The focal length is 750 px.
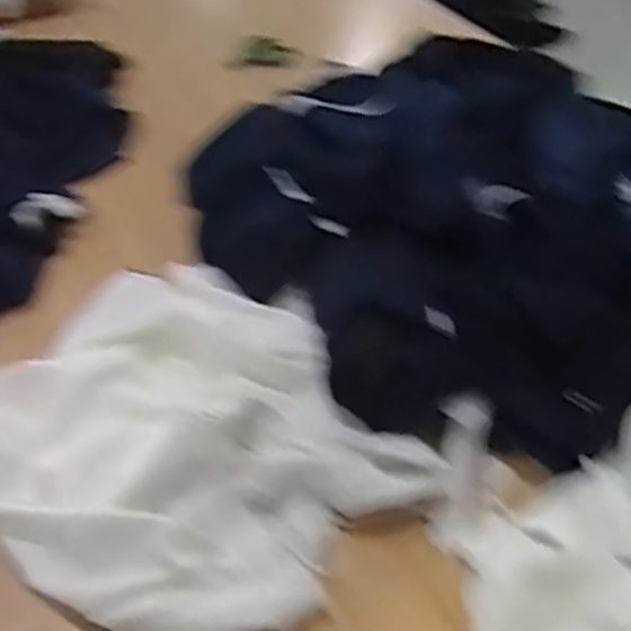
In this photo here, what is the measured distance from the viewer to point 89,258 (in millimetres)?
958

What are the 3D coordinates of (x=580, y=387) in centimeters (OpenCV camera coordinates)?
(26.0, 7.0, 75.5)

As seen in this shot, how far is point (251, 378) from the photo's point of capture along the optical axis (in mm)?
769

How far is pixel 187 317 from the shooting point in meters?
0.817

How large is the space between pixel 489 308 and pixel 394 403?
0.135 metres

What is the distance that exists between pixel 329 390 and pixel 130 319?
0.234 metres

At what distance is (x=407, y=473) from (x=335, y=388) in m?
0.120

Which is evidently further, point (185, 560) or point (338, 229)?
point (338, 229)

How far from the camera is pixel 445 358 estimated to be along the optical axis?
0.765 metres

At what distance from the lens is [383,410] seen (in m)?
0.774

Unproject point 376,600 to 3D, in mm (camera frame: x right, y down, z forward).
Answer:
(52, 243, 645)

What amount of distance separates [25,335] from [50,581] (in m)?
0.368

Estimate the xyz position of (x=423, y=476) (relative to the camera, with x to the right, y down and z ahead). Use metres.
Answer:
(0.100, 0.149, 0.705)

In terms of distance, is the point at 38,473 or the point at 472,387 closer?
the point at 38,473

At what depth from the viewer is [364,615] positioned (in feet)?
2.068

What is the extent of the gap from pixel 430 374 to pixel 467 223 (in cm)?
15.5

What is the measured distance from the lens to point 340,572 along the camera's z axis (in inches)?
25.83

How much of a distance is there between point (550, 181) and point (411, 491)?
32.4cm

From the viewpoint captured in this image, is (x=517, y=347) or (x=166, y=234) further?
(x=166, y=234)

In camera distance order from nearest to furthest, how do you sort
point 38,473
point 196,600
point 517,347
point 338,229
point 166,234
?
point 196,600 → point 38,473 → point 517,347 → point 338,229 → point 166,234

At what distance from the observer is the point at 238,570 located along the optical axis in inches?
24.72

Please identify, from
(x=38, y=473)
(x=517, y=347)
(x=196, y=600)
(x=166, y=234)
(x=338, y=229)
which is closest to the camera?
(x=196, y=600)

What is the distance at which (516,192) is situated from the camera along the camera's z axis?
0.730 metres
